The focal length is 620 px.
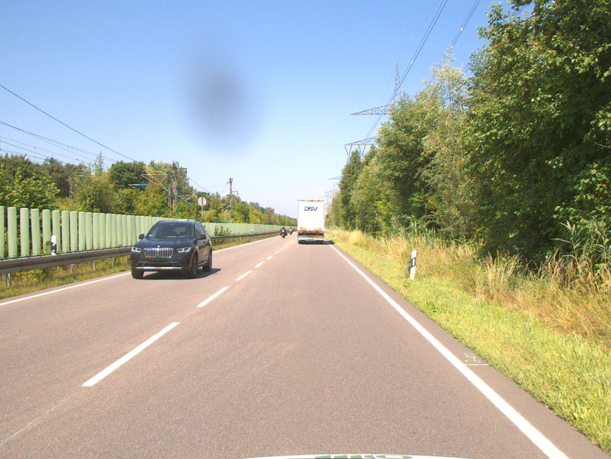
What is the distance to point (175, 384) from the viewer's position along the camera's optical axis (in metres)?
6.10

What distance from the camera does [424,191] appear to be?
112 feet

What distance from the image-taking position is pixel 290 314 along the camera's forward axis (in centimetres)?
1095

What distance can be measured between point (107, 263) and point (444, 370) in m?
18.5

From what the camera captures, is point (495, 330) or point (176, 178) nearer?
point (495, 330)

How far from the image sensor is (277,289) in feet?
50.2

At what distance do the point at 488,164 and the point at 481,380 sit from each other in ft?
49.2

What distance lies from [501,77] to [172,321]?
9.25m

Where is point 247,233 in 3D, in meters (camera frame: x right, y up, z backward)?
(-6.96, -0.41, -74.06)

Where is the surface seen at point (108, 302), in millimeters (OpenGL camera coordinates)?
(-3988, -1406, -12707)

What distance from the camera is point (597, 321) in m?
8.78

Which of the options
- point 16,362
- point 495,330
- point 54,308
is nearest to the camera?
point 16,362

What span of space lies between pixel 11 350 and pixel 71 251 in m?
12.0

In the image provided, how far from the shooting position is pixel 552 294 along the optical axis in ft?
35.7

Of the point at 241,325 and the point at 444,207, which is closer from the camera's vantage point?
the point at 241,325

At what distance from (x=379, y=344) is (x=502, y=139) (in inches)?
392

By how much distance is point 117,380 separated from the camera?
6277 mm

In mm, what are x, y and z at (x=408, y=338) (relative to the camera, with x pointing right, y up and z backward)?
(1448, -1456, -8587)

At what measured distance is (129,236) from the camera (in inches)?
1008

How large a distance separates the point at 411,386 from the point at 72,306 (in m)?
8.16

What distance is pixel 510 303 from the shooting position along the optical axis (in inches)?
488

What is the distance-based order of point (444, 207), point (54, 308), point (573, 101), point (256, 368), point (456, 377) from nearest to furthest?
point (456, 377) < point (256, 368) < point (54, 308) < point (573, 101) < point (444, 207)
